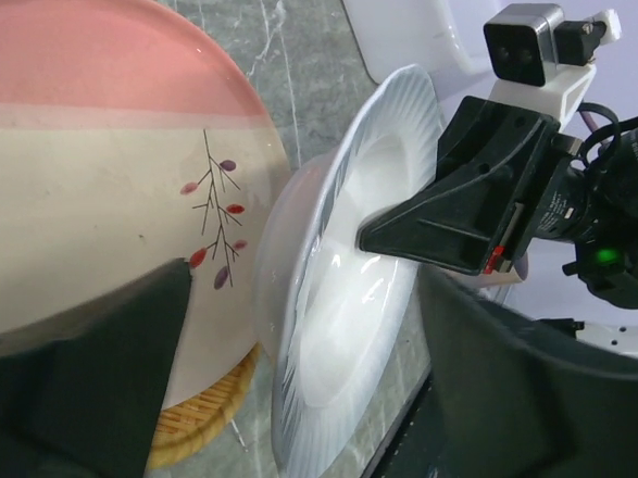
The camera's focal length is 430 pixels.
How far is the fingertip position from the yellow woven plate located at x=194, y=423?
I estimate 13.1 centimetres.
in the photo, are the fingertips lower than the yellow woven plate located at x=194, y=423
No.
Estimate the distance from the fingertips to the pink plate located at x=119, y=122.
12.9 centimetres away.
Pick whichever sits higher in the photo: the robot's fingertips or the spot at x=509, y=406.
In the photo, the robot's fingertips appear higher than the spot at x=509, y=406.
